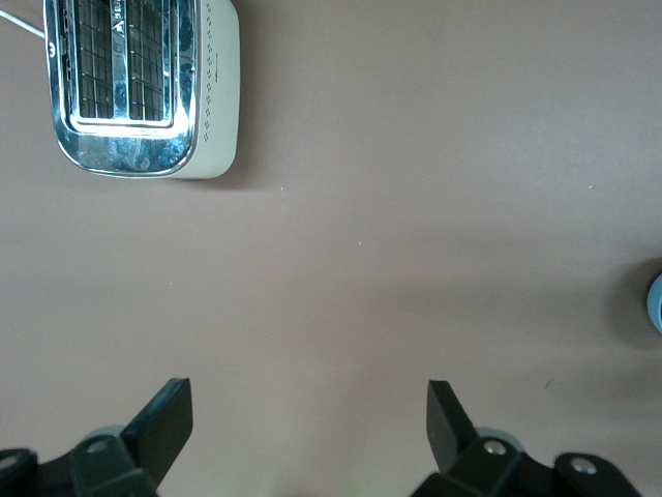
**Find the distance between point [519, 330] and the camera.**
0.616 metres

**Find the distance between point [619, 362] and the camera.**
0.619 metres

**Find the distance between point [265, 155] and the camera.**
0.584 metres

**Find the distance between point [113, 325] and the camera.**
0.637 metres

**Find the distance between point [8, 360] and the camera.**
0.654 metres

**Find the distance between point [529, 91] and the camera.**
0.556 metres

